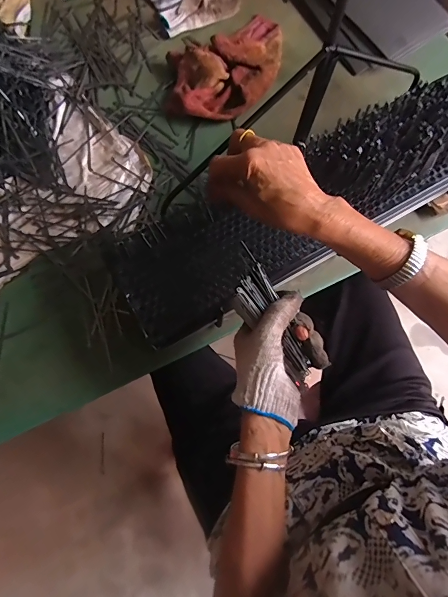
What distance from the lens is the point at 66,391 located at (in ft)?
1.48

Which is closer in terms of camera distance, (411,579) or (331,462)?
(411,579)

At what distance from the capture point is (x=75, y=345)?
1.573ft

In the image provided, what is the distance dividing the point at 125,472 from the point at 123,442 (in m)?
0.08

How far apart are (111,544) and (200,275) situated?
882 mm

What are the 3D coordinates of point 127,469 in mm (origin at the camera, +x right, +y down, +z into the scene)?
(-270, 479, 986)

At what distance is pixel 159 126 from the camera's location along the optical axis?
0.61m

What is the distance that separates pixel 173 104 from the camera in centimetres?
62.1

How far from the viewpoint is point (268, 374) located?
328 millimetres

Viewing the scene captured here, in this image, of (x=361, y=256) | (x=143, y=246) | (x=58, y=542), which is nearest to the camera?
(x=361, y=256)

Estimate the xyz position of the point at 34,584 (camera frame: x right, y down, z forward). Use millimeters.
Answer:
(-504, 761, 936)

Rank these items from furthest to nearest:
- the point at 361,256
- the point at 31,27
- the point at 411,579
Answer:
the point at 31,27 > the point at 361,256 > the point at 411,579

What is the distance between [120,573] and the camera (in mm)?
937

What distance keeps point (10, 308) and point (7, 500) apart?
660mm

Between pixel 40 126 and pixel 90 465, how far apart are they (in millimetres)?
832

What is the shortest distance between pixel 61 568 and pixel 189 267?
967 millimetres

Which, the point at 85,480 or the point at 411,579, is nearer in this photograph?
the point at 411,579

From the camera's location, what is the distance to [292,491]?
38.8cm

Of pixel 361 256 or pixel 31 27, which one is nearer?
pixel 361 256

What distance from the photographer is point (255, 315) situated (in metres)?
0.36

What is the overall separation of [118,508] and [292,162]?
0.99 m

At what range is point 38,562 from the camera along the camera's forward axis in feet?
3.02

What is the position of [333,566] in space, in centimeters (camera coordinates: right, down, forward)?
(8.0, 19.6, 25.6)
